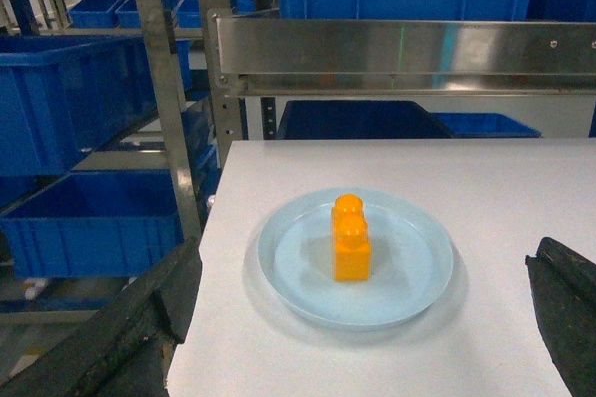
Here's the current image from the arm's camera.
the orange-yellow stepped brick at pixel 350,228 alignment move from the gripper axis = Right by 10 mm, then down by 143 mm.
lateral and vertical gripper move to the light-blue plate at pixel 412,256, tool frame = Right by 72 mm, then down by 198 mm.
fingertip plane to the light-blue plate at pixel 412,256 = 216 mm.
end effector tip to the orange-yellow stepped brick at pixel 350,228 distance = 239 mm.
